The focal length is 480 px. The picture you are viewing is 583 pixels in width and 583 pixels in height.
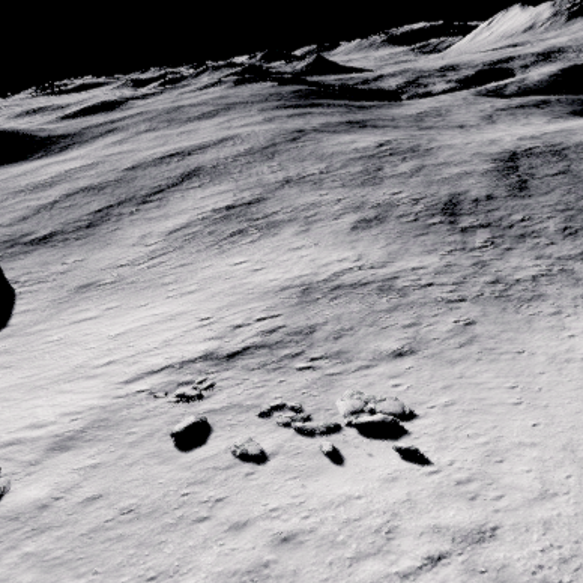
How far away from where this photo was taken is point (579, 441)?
514 inches

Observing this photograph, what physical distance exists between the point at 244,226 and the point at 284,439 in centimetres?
3446

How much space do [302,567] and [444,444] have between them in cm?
573

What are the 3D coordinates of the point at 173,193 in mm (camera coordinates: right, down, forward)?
(-15898, -13263, 64183)

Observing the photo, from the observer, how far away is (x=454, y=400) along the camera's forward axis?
15.9 meters

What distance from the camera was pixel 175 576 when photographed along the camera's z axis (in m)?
9.52

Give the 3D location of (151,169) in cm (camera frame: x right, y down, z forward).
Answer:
(-2330, -2031, 7895)

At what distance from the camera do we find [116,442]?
49.0 ft

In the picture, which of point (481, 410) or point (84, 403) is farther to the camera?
point (84, 403)

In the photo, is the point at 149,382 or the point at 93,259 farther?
the point at 93,259

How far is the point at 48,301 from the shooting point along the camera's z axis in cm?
3850

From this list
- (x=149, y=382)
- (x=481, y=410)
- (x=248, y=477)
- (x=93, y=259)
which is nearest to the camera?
(x=248, y=477)

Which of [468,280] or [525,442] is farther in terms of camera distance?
[468,280]

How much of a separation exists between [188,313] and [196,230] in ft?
75.3

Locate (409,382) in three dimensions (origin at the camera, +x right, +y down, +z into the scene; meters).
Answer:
(4.26, 3.28, 17.54)

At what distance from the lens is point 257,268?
34369 mm

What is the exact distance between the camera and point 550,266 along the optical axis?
29.7 meters

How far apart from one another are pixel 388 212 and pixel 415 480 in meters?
33.6

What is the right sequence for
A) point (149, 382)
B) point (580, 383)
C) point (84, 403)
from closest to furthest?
point (580, 383) → point (84, 403) → point (149, 382)

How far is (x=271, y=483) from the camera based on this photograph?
1221 cm

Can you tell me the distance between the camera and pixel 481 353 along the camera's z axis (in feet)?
63.3

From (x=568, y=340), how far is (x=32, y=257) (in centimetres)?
5099

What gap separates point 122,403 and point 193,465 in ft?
18.6
